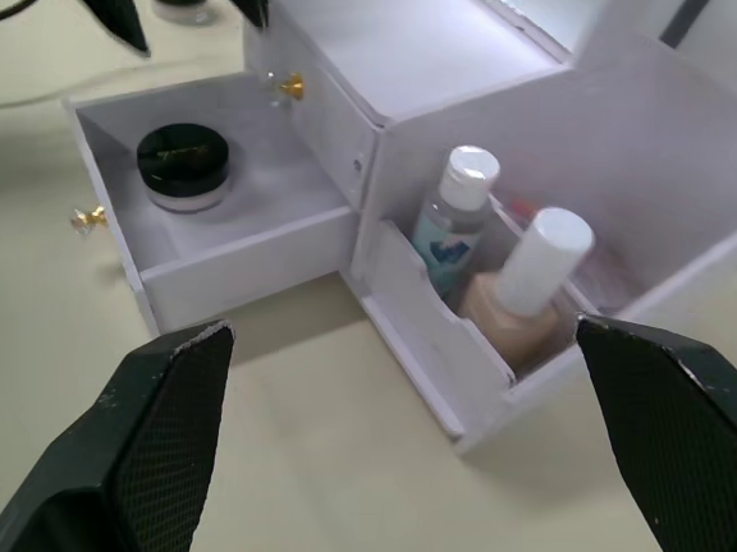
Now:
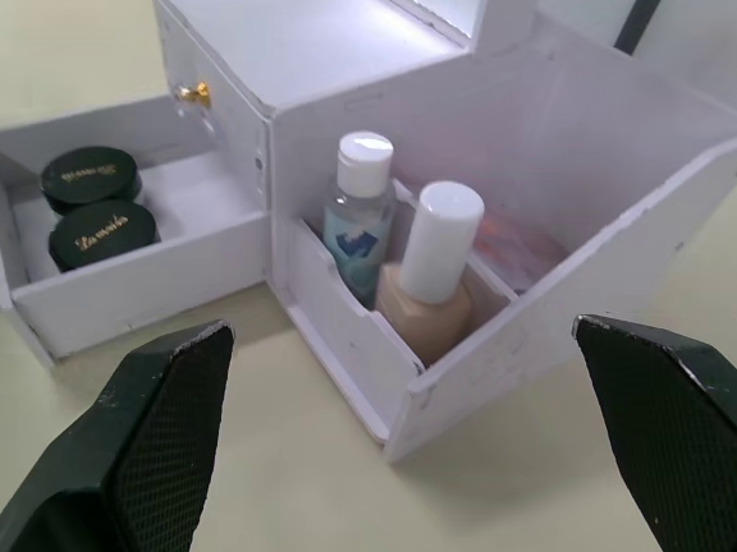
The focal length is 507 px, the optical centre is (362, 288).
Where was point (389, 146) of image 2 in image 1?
[496, 163]
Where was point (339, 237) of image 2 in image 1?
[434, 243]
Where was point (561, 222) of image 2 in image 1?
[626, 235]
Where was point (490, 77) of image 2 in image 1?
[584, 92]
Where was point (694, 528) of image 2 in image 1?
on the gripper
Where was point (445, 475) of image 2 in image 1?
[510, 471]
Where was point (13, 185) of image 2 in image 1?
[100, 157]
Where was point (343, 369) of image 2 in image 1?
[419, 365]
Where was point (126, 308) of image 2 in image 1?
[217, 291]
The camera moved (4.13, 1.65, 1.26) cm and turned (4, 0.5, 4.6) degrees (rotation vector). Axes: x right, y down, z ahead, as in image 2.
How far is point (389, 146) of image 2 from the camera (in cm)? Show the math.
In image 1: (496, 163)
Lens distortion: small
Without the rotation = (496, 163) rotated by (-4, -0.5, -4.6) degrees = (480, 190)
Parallax in x = 480 - 389 = 91 px
Pixels from centre = 480 - 362 = 118 px
Depth = (focal length * move right - pixels from centre * move ahead) / parallax = (507 * 4.13 - 118 * 1.26) / 91 = (2093.91 - 148.68) / 91 = 1945.23 / 91 = 21.4 cm
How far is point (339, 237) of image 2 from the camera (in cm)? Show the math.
In image 1: (434, 243)
Lens distortion: small
Without the rotation = (434, 243) rotated by (-4, -0.5, -4.6) degrees = (427, 273)
Parallax in x = 427 - 339 = 88 px
Pixels from centre = 427 - 362 = 65 px
Depth = (focal length * move right - pixels from centre * move ahead) / parallax = (507 * 4.13 - 65 * 1.26) / 88 = (2093.91 - 81.9) / 88 = 2012.01 / 88 = 22.9 cm
